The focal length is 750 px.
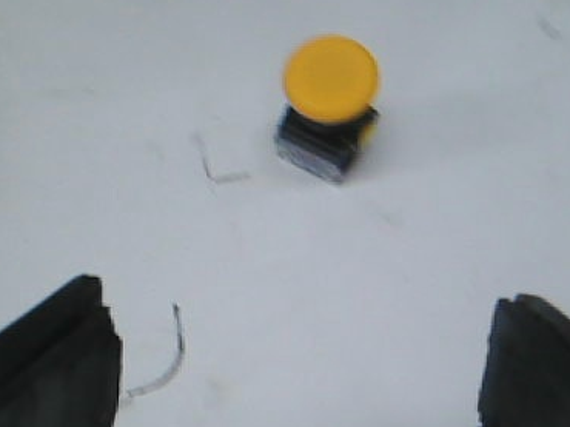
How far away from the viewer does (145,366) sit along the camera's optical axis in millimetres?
326

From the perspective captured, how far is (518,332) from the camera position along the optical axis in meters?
0.11

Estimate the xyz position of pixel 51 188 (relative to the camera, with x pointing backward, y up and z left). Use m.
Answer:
(-0.353, 0.012, 0.107)

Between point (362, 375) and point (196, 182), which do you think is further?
point (196, 182)

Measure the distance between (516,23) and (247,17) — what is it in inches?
5.43

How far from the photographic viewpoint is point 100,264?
1.118 ft

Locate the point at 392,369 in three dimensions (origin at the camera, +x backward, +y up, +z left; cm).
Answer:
(-32.2, -6.5, -4.5)

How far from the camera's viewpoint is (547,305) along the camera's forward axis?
0.11 meters

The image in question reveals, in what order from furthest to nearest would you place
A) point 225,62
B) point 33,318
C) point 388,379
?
point 225,62
point 388,379
point 33,318

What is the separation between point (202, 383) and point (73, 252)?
8.3 centimetres

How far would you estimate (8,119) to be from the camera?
1.199 feet

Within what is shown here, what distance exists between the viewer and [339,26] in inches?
14.93

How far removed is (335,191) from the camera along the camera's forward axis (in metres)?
0.35

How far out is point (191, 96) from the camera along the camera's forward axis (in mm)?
367

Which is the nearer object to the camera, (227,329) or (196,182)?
(227,329)

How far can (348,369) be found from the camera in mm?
322

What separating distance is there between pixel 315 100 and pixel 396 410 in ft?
0.43

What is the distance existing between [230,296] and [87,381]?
0.23 m

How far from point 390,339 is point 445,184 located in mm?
77

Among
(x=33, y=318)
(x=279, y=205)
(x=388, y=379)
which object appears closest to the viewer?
(x=33, y=318)

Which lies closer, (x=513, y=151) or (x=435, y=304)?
(x=435, y=304)

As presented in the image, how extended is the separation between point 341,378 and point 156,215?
0.361ft

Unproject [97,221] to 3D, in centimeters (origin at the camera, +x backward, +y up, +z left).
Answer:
(-34.8, -0.3, 8.5)
